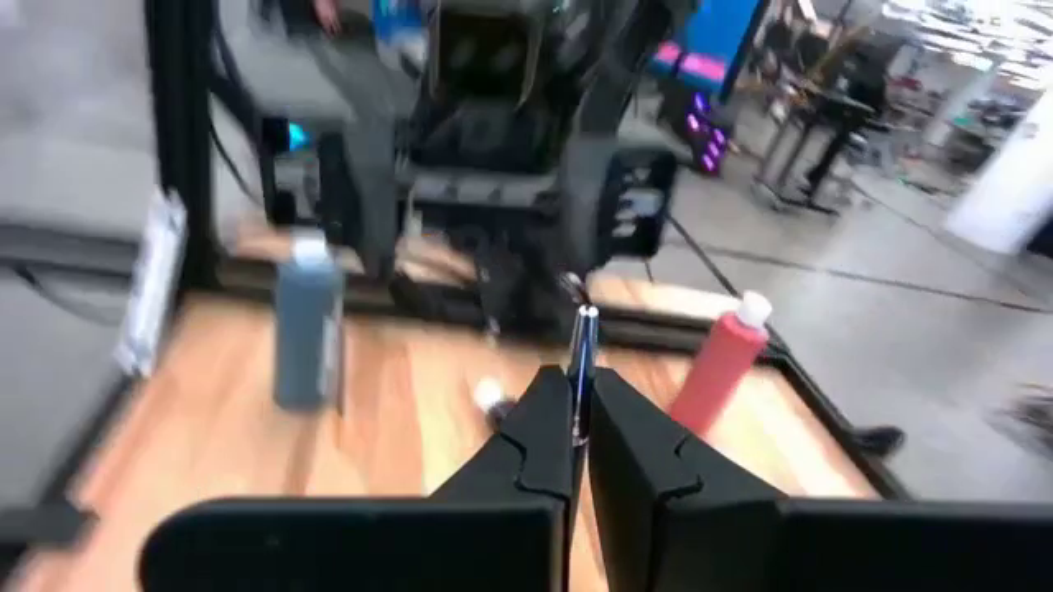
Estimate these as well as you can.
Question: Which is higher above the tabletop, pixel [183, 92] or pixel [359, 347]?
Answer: Pixel [183, 92]

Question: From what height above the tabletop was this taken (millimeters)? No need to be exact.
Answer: About 377 mm

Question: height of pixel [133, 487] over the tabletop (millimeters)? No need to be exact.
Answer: About 0 mm

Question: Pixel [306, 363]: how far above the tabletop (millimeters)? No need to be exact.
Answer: About 56 mm

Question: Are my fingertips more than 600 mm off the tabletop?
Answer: No

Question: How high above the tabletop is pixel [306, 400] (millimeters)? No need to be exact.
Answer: About 15 mm

